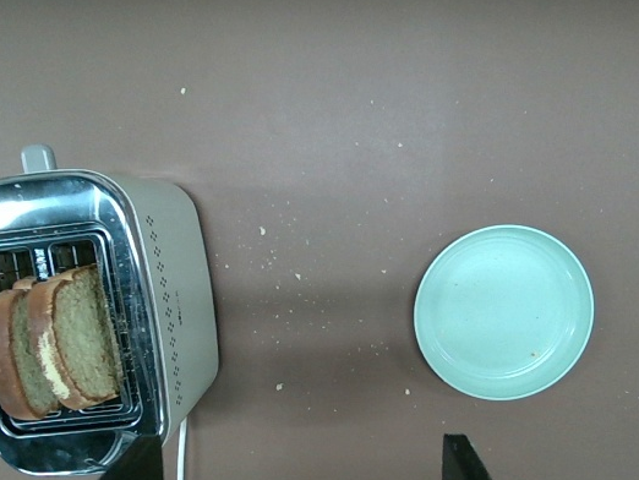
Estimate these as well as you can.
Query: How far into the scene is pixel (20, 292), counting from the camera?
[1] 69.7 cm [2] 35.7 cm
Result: 2
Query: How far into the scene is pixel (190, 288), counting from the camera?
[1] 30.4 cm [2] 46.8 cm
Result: 2
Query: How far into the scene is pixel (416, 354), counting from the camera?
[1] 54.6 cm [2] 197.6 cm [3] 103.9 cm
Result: 1
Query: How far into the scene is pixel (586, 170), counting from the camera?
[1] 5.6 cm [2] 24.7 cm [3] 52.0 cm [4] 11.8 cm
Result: 3
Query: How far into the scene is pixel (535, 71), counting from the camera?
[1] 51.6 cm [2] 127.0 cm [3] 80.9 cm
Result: 1
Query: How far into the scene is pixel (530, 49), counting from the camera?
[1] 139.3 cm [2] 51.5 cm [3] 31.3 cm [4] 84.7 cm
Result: 2
